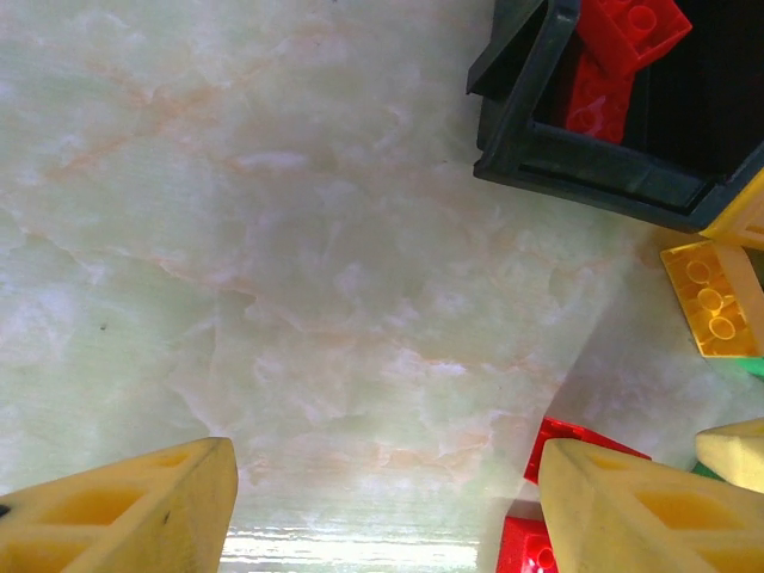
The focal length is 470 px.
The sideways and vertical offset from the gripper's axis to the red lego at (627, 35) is eleven centimetres right and seven centimetres up.
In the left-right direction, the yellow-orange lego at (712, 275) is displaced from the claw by sixteen centimetres right.
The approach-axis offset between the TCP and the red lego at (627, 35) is seventeen centimetres.
